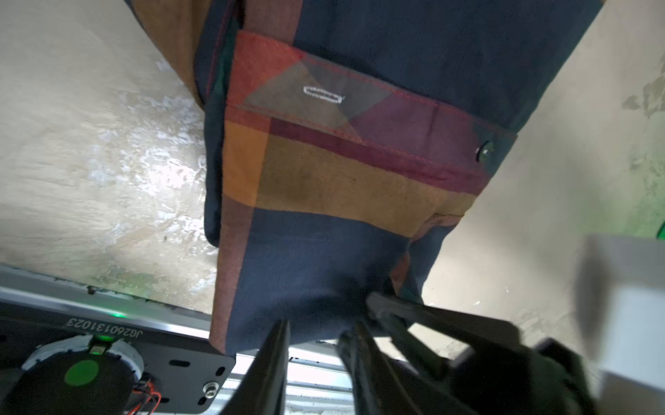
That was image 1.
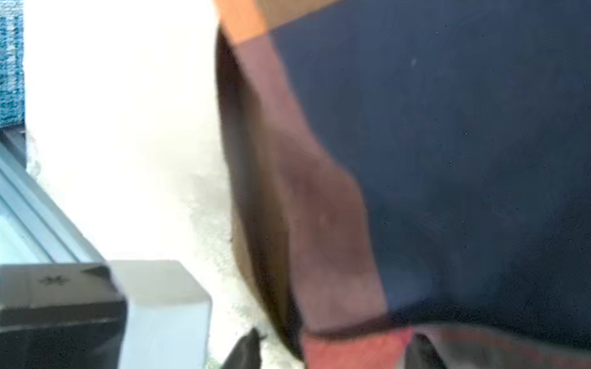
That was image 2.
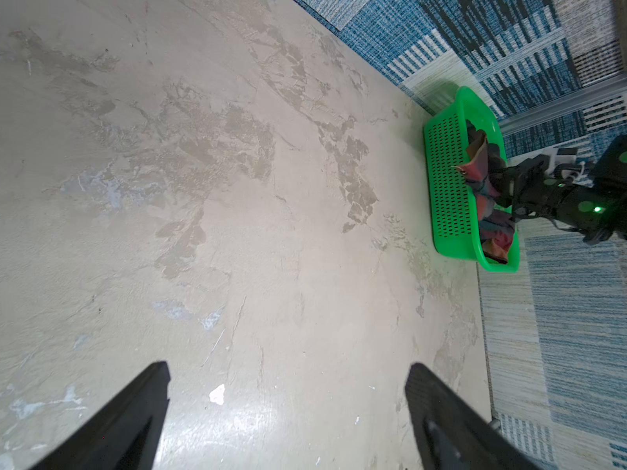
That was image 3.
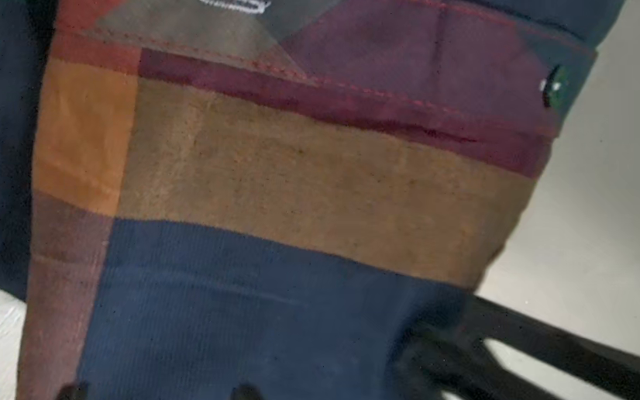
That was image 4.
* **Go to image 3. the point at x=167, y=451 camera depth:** 23.0 cm.
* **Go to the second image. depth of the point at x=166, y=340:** 10.8 cm.
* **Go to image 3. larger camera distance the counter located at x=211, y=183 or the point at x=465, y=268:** The point at x=465, y=268.
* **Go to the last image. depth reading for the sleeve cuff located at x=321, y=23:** 14.1 cm.
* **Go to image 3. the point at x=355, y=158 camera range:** 46.9 cm.
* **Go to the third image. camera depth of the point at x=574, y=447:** 64.7 cm.
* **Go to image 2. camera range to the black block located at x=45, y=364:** 9.8 cm.
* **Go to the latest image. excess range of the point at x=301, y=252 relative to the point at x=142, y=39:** 3.9 cm.
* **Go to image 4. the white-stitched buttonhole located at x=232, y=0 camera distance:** 12.8 cm.
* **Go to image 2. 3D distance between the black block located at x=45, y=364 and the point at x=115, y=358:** 1.3 cm.
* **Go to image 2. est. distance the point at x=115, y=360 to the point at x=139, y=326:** 0.8 cm.
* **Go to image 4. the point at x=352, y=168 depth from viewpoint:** 15.8 cm.
